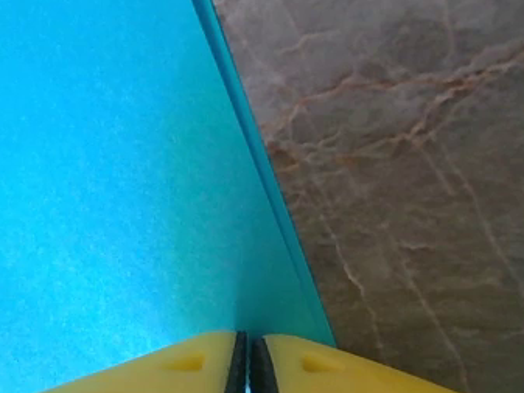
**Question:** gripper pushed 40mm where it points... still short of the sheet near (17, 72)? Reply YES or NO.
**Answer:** NO

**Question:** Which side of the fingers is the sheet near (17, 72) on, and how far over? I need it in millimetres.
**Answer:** Probably 36mm left.

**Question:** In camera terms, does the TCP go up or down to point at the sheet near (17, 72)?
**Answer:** Direction: up.

